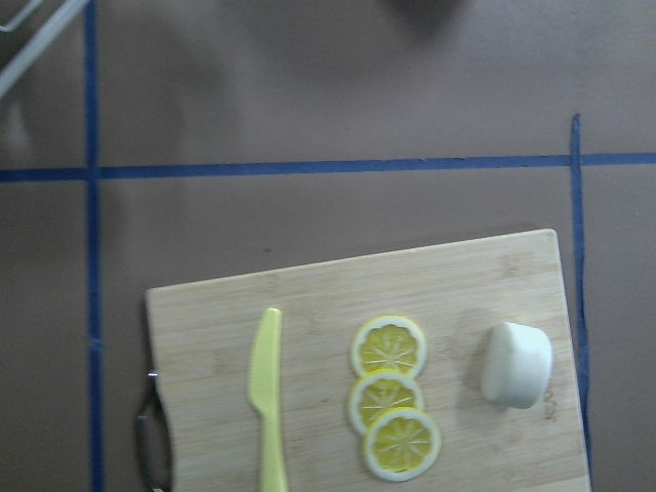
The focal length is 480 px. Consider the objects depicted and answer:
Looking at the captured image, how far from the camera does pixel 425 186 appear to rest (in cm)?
39.9

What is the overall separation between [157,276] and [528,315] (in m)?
0.300

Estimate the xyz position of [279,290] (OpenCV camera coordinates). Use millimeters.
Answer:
(-39, 33, 375)

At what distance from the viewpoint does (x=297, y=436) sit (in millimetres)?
373

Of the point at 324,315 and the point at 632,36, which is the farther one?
the point at 632,36

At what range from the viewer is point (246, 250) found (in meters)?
0.386

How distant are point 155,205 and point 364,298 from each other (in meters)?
0.183

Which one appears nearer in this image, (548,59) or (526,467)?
(526,467)

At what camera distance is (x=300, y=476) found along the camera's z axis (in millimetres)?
373

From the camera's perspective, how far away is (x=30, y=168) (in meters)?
0.375

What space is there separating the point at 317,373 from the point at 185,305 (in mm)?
116

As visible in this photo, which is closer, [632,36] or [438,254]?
[438,254]

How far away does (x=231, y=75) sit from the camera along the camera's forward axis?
1.278ft

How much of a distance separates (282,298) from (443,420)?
0.161 metres

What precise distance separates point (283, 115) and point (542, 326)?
0.273 meters

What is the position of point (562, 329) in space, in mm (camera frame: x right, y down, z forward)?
(190, 66, 388)

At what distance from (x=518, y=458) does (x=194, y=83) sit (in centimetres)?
40.1

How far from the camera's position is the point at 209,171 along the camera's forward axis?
0.385 meters

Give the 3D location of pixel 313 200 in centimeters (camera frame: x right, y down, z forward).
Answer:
(-1.3, -4.0, 39.1)

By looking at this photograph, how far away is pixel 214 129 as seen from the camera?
0.387 metres

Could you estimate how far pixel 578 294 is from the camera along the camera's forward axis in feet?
1.327
